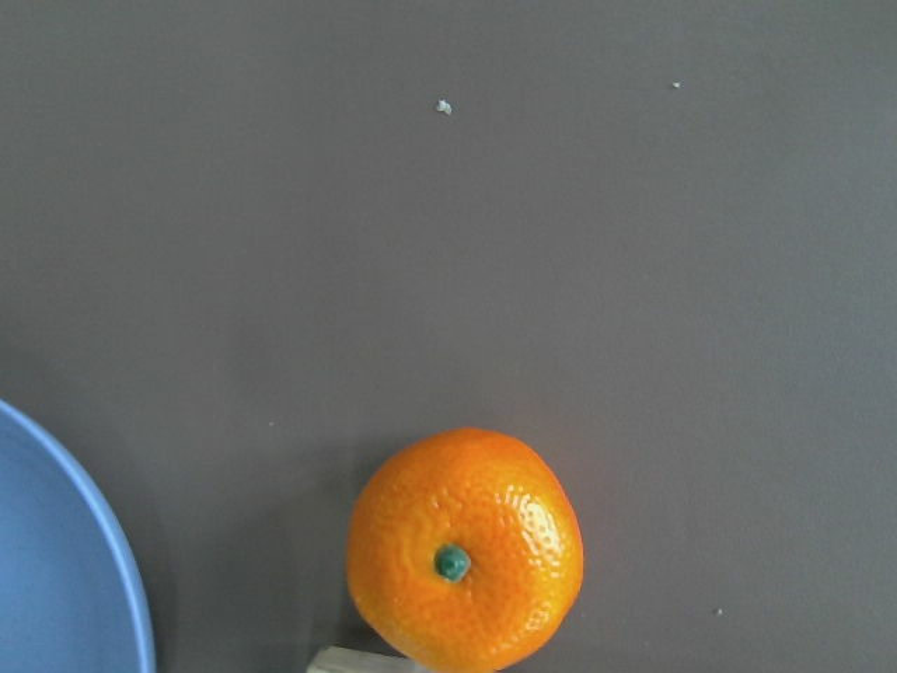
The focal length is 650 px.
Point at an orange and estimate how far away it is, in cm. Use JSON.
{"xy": [466, 560], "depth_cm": 17.6}
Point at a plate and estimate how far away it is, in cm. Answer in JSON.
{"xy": [73, 599], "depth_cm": 24.9}
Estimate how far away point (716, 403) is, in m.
0.225
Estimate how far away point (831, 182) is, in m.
0.223
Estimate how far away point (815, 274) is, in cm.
22.2
